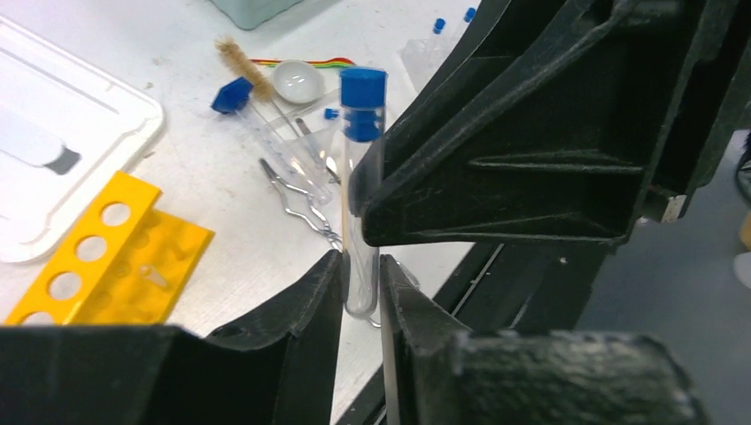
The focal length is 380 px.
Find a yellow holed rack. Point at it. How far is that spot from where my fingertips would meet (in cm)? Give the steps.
Where the fingertips would meet: pixel (360, 261), depth ≈ 14.9 cm
Yellow holed rack: pixel (131, 281), depth ≈ 36.4 cm
Ahead = object depth - fingertip depth = 36.4 - 14.9 = 21.5 cm
Right of the fingertips ≈ -22.7 cm
Down from the fingertips ≈ 4.4 cm
Distance = √(ahead² + right² + down²) = √(21.5² + (-22.7)² + 4.4²) = 31.6 cm
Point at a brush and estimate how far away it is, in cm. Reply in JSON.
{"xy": [236, 59], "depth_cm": 48.3}
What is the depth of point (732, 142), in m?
0.713
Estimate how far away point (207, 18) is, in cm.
50.5
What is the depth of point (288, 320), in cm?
8.0
